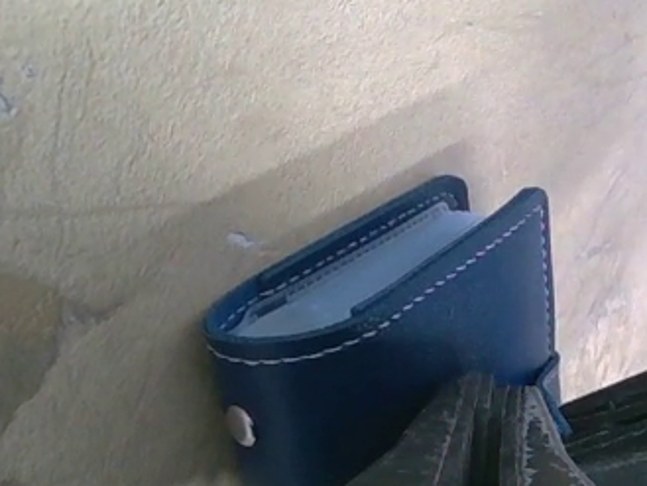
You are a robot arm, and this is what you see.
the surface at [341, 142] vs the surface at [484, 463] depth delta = 58 mm.
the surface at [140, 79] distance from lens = 126 mm.
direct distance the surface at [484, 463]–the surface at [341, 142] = 75 mm.
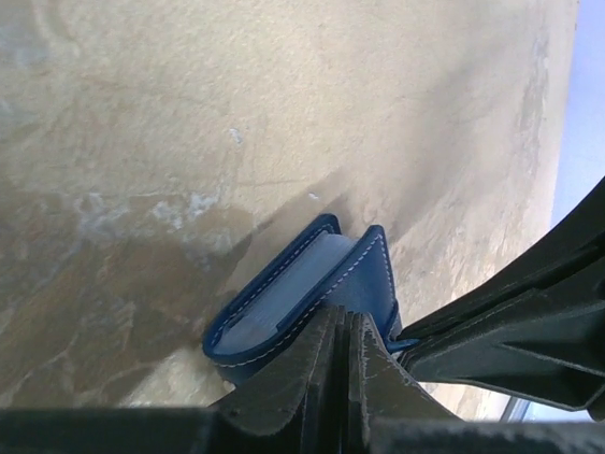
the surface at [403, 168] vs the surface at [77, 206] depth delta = 115 mm.
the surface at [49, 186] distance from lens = 107 mm.
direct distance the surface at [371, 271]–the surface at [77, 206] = 93 mm.
